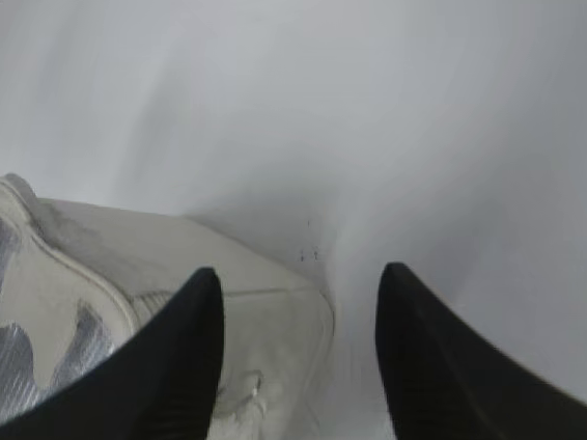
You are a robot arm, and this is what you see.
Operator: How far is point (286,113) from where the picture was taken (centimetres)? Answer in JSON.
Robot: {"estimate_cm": 30.7}
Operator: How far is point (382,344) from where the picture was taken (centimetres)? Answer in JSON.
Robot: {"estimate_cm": 11.3}
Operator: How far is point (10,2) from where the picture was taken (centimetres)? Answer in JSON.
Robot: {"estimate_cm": 55.0}
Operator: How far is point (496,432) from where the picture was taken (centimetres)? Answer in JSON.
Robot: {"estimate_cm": 6.1}
